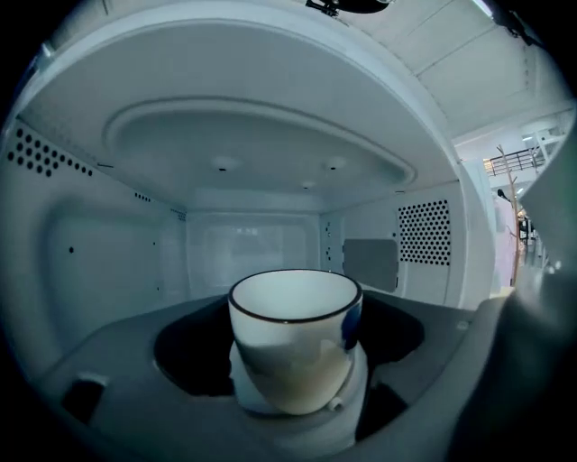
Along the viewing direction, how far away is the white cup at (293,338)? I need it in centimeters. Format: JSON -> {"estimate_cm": 5.1}
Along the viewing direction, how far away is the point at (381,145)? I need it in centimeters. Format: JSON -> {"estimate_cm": 10.0}
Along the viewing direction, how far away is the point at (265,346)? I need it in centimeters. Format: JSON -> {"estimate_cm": 5.4}
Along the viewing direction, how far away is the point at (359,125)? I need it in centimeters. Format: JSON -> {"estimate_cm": 8.2}
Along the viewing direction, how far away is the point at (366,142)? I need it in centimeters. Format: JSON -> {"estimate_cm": 9.9}
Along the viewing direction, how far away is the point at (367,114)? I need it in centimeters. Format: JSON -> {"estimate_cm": 6.9}
